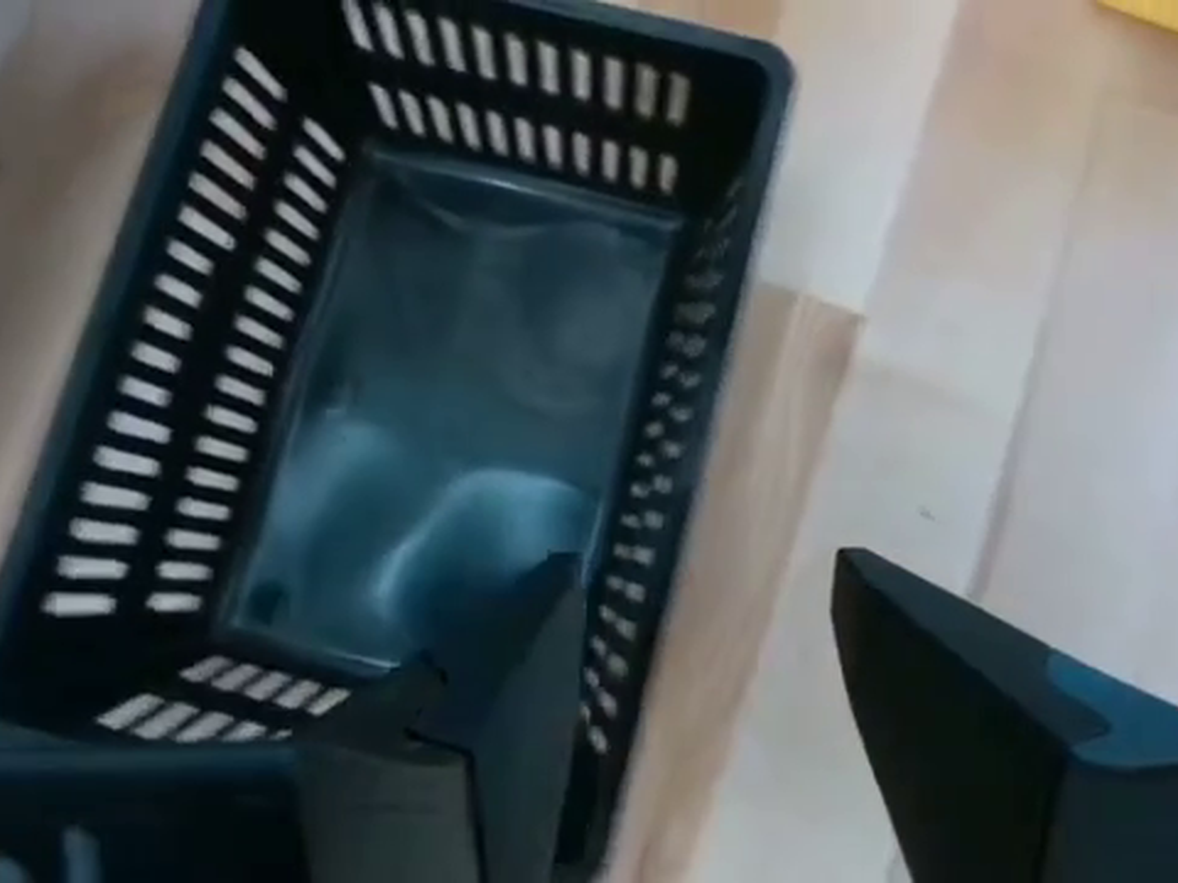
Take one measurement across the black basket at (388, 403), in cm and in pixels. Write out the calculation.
Physical size ≈ 11.3 cm
Edges: (91, 322), (698, 474)
Apparent size = √((698 - 91)² + (474 - 322)²) = 626 px
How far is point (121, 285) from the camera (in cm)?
14.3
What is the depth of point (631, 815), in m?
0.183
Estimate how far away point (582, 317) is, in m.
0.198
